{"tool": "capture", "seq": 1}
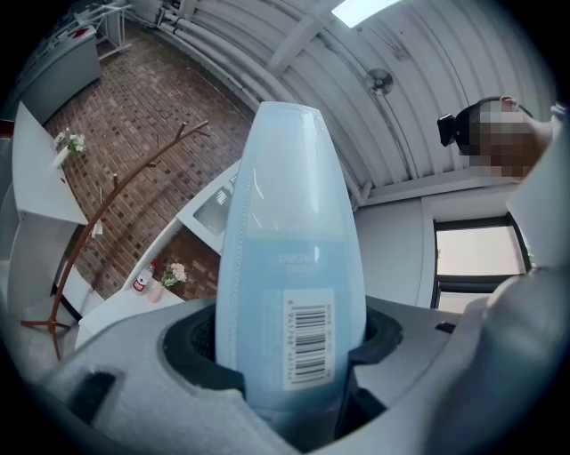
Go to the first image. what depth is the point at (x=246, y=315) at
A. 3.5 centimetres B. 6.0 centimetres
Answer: B.
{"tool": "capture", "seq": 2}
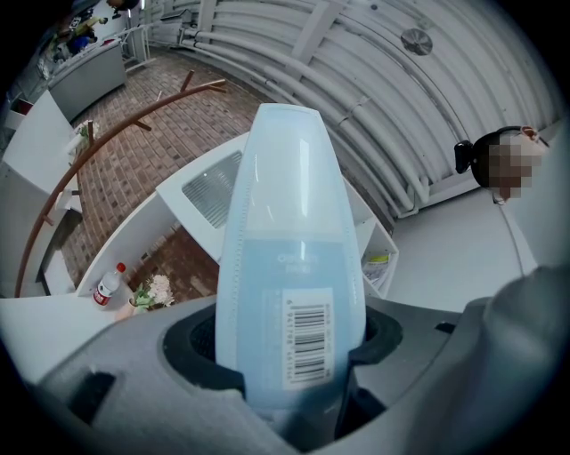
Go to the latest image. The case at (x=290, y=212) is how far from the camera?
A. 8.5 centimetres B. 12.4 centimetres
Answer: A.
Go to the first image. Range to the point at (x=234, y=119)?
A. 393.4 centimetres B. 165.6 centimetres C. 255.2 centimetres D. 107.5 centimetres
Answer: D.
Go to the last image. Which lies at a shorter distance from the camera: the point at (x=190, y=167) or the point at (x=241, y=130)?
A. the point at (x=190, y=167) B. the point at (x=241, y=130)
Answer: A.
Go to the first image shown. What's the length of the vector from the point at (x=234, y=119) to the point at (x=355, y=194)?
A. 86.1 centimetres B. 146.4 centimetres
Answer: B.
